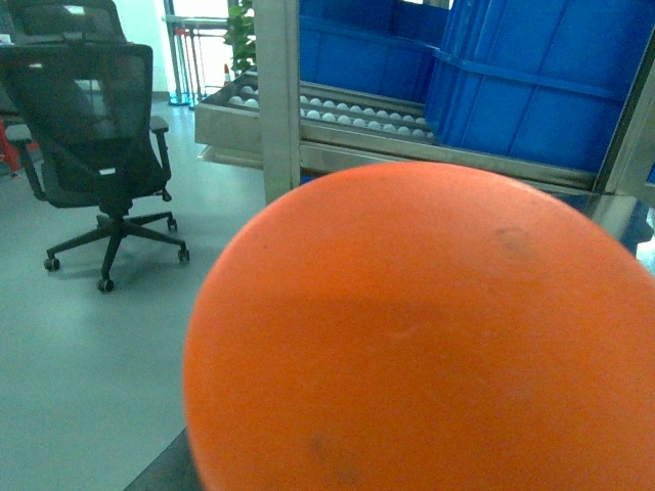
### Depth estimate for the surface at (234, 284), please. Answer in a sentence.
Its depth is about 0.069 m.

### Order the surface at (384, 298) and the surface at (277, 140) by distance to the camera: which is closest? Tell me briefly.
the surface at (384, 298)

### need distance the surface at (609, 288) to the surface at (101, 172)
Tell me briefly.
Roughly 1.878 m in a straight line.

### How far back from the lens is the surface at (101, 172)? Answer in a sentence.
I'd estimate 1.638 m.

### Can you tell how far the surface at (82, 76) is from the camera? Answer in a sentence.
That's 1.465 m.

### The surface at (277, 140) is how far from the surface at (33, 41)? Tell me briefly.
About 1.261 m, straight-line.

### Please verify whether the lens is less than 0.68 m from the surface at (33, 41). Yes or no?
No.

